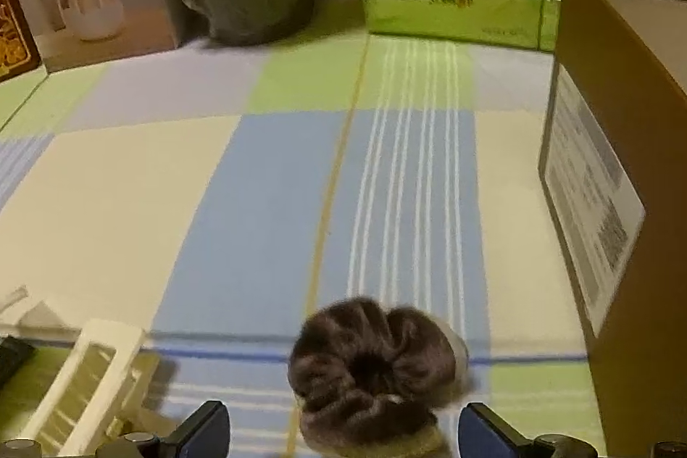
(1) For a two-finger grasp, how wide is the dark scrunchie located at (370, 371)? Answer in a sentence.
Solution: A gripper closing on the dark scrunchie located at (370, 371) needs an opening of about 5.5 centimetres.
